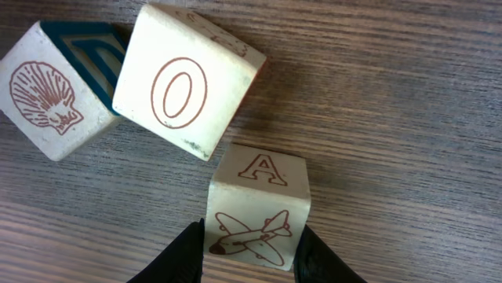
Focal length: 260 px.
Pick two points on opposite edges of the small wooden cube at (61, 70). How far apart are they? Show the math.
Real span ≈ 4.0 cm
Endpoints: (60, 159), (63, 22)
Apparent span = √((63 − 60)² + (159 − 22)²) = 137 px
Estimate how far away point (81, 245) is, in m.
0.141
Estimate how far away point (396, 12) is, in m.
0.075
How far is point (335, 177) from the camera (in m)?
0.101
